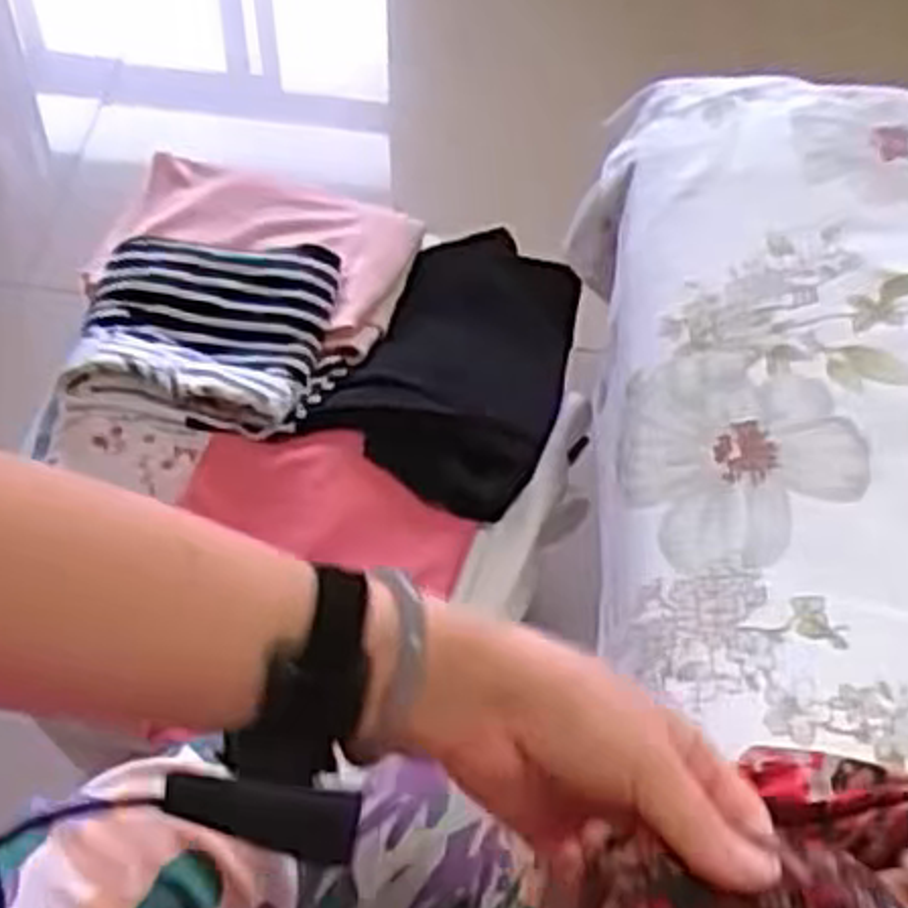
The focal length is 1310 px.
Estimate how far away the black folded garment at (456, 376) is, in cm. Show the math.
Opposite edges: (555, 261), (422, 502)
Real size ≈ 20.1 cm
Size in the image = √((555 - 422)² + (502 - 261)²) = 275 px
Distance = focal length × real size / size in the image = 1310 × 20.1 / 275 = 95.7 cm
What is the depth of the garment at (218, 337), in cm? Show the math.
Opposite edges: (65, 366), (343, 366)
Real size ≈ 19.7 cm
Size in the image = 343 - 65 = 278 px
Distance = focal length × real size / size in the image = 1310 × 19.7 / 278 = 92.8 cm
